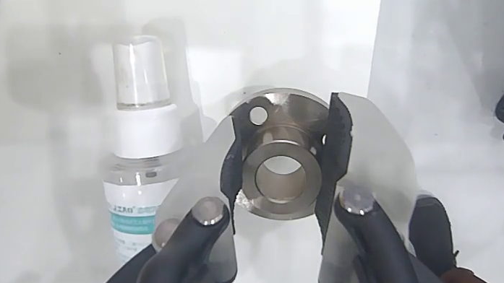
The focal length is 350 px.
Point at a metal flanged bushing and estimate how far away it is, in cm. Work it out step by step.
Location: (281, 126)
Opposite edges: (280, 89), (280, 219)
Apparent size = 219 − 89 = 130 px
Physical size ≈ 4.8 cm
Depth = focal length × physical size / apparent size = 350 × 4.8 / 130 = 12.9 cm
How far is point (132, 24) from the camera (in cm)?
15.3
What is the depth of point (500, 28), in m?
0.756
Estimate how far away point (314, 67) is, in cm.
15.9
